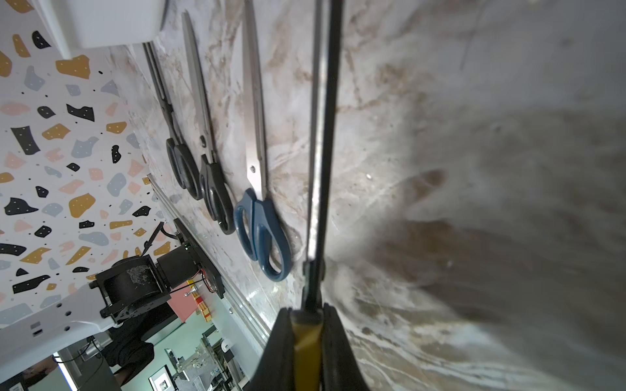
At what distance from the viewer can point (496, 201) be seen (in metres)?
0.061

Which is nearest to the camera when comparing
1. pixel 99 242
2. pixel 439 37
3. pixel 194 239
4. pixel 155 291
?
pixel 439 37

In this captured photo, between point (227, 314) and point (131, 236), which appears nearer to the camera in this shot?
point (227, 314)

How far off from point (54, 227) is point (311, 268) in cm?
75.6

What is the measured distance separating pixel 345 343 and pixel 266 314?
8.84 inches

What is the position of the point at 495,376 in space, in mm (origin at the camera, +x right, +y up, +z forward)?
(69, -63, 80)

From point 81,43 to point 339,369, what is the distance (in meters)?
0.223

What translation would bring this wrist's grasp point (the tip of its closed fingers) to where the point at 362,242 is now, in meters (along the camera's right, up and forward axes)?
(0.025, 0.029, 0.009)

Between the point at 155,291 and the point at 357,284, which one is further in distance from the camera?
the point at 155,291

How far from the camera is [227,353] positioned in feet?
2.406

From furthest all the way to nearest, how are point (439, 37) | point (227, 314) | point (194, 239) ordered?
point (227, 314)
point (194, 239)
point (439, 37)

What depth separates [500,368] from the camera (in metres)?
0.078

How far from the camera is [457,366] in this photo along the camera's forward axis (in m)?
0.091

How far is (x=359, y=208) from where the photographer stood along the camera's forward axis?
3.85 inches

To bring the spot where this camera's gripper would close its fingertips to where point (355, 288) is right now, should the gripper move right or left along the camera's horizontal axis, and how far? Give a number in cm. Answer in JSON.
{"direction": "right", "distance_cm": 2.6}

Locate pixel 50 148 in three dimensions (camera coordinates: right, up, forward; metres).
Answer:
(-0.556, 0.092, 0.470)

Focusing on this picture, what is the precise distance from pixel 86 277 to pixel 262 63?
0.834 m

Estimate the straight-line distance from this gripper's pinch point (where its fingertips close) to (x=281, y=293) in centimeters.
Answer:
12.0

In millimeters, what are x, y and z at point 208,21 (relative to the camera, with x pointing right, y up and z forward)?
(-58, 94, 128)

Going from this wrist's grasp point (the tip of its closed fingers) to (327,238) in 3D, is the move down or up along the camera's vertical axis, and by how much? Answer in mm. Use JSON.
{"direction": "up", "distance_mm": 28}

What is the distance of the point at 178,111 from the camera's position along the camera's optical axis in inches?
8.84

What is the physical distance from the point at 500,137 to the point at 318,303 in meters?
0.075

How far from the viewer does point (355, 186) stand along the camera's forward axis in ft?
0.311

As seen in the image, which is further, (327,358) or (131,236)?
(131,236)

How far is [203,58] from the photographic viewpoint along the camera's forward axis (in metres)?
0.149

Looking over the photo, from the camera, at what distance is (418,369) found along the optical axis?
10.9cm
